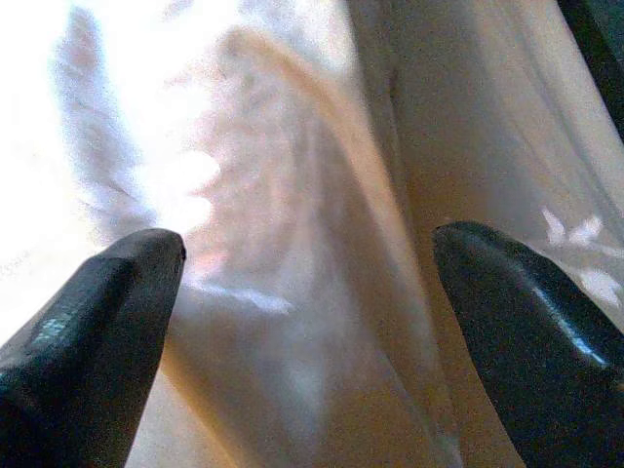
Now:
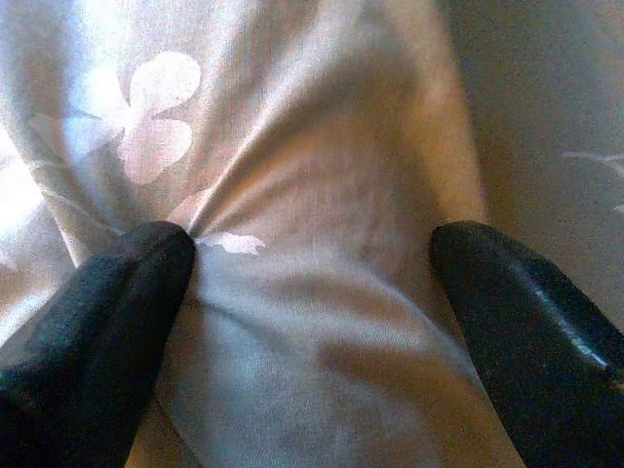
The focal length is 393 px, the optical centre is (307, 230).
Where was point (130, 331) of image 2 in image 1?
on the gripper
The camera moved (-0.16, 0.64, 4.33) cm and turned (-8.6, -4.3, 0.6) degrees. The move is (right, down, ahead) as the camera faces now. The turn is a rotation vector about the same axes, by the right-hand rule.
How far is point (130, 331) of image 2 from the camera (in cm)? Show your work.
In image 1: it moves with the camera, so can't triangulate
Depth by eye ≈ 6.9 cm
